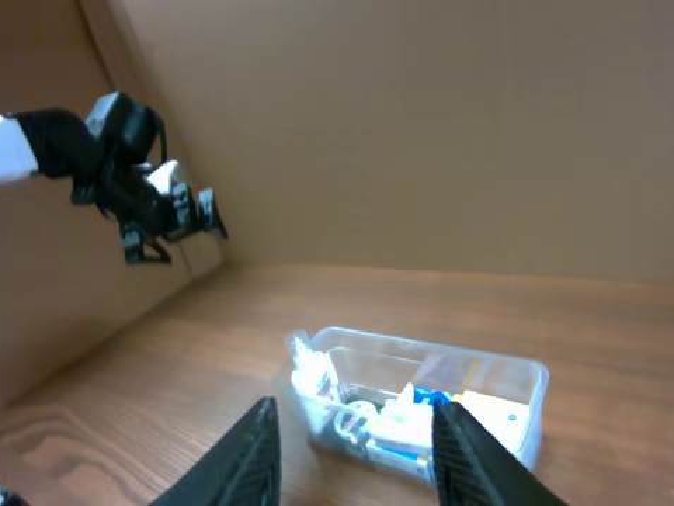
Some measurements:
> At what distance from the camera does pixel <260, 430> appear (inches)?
It's about 3.0 inches away.
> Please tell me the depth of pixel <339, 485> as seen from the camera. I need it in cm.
Roughly 53.5 centimeters from the viewpoint.
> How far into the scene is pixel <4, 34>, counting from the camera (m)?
The depth is 0.922 meters.
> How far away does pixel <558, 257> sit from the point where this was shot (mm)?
Around 788 millimeters.
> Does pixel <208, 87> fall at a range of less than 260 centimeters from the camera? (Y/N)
Y.
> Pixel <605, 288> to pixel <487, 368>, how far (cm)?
Close to 35.1 centimeters.
